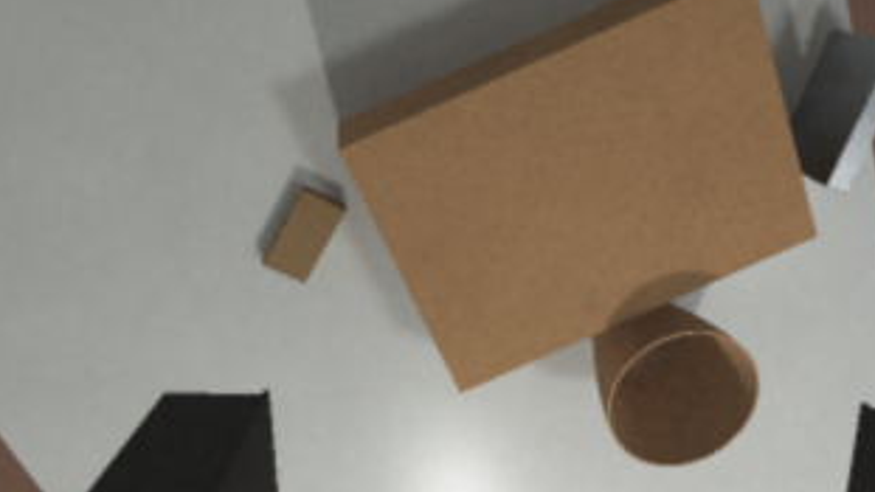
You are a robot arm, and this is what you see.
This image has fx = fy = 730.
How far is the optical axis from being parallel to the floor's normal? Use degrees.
approx. 25 deg
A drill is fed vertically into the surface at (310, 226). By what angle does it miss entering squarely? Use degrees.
approx. 0 deg
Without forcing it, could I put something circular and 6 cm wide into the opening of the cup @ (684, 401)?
yes
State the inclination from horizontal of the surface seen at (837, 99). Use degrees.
approx. 90 deg
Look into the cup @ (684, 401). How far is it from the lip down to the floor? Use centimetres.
approx. 6 cm
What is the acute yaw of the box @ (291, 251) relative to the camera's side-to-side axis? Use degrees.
approx. 60 deg
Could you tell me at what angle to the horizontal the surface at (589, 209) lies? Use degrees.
approx. 0 deg
